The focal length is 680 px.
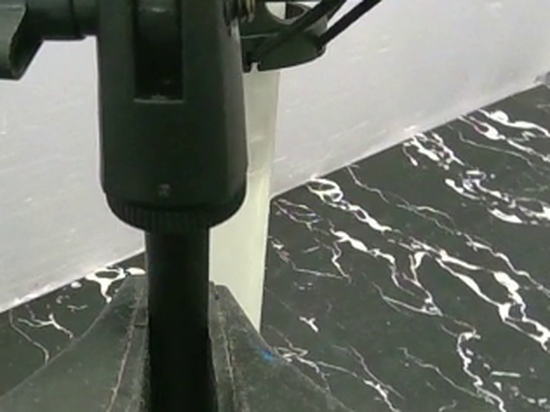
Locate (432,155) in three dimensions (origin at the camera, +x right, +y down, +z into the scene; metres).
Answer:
(0.149, -0.048, 0.681)

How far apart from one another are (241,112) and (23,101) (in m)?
0.351

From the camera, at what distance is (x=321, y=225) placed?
57.1cm

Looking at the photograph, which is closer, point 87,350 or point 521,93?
point 87,350

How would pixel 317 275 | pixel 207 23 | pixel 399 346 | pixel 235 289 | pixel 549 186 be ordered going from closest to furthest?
pixel 207 23 < pixel 235 289 < pixel 399 346 < pixel 317 275 < pixel 549 186

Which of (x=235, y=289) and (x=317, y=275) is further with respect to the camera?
(x=317, y=275)

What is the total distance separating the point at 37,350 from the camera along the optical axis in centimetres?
43.0

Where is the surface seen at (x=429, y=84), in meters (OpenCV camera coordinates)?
(0.150, -0.120, 0.699)

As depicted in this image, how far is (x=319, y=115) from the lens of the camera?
0.604 metres

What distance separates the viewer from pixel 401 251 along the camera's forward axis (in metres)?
0.553

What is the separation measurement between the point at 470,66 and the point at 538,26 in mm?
118

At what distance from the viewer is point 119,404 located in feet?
0.259

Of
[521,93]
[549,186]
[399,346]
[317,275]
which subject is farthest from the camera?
[521,93]

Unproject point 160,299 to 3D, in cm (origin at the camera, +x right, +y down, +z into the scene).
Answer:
(-1.8, 1.5, 10.4)

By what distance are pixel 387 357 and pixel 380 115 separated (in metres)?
0.280

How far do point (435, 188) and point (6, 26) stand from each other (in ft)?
1.911

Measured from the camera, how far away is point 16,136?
16.17 inches

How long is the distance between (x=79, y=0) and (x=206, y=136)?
0.022 m

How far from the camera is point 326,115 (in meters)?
0.610

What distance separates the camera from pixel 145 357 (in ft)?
0.328

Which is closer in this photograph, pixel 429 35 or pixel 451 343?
pixel 451 343

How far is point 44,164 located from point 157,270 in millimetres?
359

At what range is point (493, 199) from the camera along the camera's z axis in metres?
0.626
